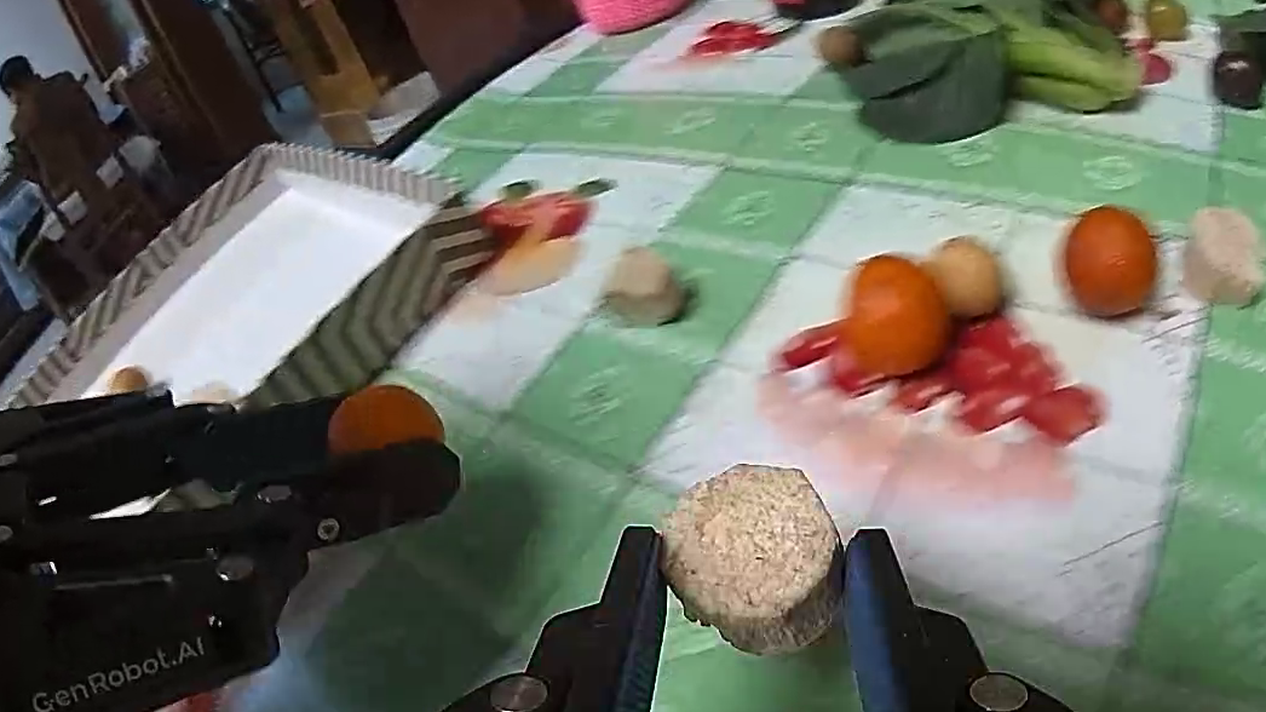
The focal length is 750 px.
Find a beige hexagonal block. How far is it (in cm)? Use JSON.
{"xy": [754, 570], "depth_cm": 11.4}
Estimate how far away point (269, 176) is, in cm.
39.2
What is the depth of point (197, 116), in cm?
276.6
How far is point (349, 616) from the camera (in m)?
0.191
